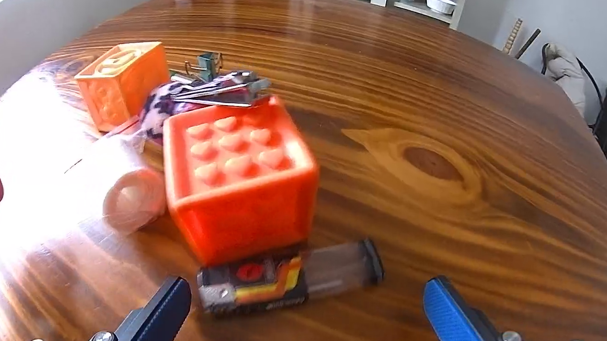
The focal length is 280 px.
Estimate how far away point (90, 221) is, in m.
0.133
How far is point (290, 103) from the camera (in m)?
0.211
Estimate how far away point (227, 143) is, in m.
0.105
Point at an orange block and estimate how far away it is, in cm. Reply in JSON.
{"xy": [117, 85], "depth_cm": 14.6}
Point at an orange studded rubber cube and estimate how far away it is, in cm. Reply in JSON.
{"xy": [242, 174], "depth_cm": 9.9}
